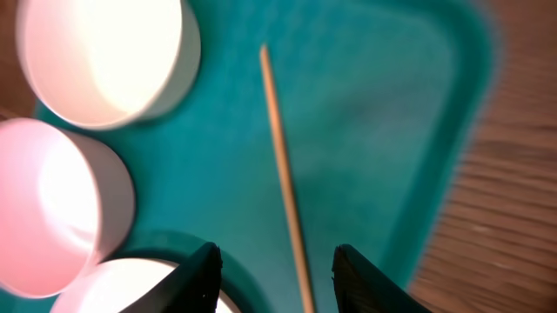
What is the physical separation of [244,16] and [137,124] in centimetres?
11.9

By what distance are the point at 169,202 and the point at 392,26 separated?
0.204 m

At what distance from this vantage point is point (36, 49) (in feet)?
0.622

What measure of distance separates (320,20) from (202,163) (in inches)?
5.22

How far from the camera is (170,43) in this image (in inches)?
7.95

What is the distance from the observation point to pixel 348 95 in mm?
189

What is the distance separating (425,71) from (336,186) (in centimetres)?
9.3

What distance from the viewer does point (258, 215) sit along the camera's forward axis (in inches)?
8.11

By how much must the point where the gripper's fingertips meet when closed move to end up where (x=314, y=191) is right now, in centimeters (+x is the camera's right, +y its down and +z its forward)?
(2.7, -1.0, 10.1)

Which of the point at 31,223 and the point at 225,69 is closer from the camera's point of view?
the point at 225,69

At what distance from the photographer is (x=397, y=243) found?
0.591 feet

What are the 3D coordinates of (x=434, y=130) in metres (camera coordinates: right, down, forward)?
(0.099, -0.015, 0.176)

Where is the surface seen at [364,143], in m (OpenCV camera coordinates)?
(0.059, -0.008, 0.188)

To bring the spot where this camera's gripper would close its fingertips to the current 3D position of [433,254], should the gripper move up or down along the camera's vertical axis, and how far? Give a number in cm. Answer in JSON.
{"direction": "down", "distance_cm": 2.9}

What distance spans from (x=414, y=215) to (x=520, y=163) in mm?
70

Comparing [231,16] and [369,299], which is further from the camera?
[231,16]

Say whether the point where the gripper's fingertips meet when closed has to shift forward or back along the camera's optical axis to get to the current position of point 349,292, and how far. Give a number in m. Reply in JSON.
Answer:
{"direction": "back", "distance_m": 0.018}

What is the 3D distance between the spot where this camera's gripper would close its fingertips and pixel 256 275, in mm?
126

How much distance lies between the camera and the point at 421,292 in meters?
0.184

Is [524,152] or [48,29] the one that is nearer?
[524,152]

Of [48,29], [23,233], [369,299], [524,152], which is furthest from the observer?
[23,233]

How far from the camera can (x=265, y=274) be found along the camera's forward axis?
206 millimetres

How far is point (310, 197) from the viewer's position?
19.7cm

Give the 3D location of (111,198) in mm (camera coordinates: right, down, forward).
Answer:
(-115, 31, 197)

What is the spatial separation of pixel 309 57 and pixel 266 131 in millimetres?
59

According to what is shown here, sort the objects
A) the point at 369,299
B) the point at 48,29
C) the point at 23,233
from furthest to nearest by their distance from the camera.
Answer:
the point at 23,233, the point at 48,29, the point at 369,299

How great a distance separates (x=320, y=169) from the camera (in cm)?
19.5
